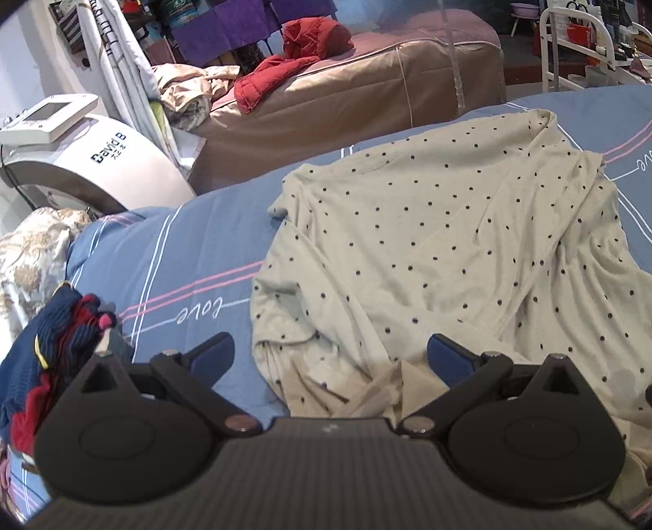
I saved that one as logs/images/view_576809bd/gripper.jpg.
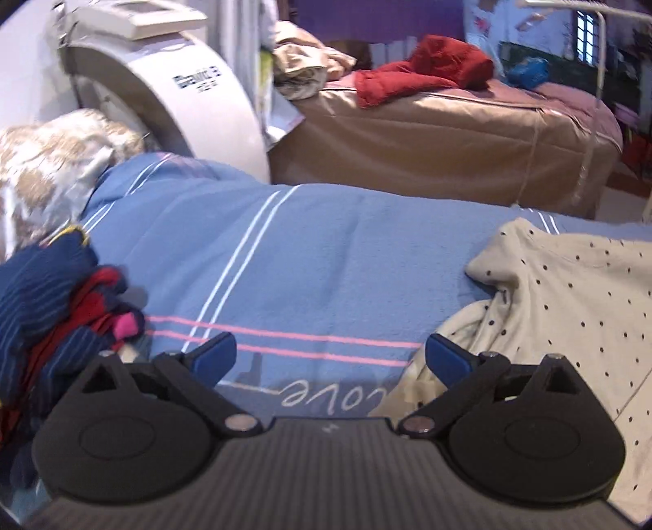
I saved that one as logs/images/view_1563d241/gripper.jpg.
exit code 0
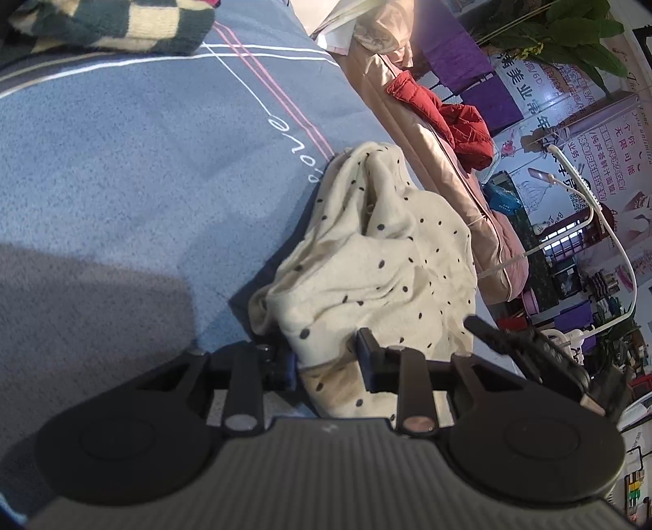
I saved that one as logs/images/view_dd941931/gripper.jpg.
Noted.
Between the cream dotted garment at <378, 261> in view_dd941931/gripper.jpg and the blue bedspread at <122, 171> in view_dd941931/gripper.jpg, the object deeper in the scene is the cream dotted garment.
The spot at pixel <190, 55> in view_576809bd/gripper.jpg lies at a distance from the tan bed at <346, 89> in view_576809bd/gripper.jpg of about 1321 millimeters.
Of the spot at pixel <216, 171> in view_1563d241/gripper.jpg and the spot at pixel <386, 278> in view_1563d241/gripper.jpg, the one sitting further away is the spot at pixel <216, 171> in view_1563d241/gripper.jpg.
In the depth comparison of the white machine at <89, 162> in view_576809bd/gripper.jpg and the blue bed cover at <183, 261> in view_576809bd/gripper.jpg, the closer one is the blue bed cover.
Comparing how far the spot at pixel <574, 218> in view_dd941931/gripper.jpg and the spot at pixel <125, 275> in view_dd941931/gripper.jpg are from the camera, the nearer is the spot at pixel <125, 275> in view_dd941931/gripper.jpg.
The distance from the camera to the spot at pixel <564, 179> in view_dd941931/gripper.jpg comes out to 2677 millimeters.
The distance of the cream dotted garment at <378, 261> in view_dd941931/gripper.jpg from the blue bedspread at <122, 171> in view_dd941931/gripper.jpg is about 126 millimeters.
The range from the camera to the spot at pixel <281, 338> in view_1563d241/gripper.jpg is 202 millimeters.
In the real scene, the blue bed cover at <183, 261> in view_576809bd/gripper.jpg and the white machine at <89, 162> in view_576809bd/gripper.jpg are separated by 576 millimeters, point to point.
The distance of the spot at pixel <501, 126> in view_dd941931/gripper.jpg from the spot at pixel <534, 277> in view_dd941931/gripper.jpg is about 2349 millimeters.
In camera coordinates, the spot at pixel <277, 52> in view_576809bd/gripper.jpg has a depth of 1502 millimeters.
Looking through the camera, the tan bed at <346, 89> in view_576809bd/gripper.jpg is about 879 millimeters away.
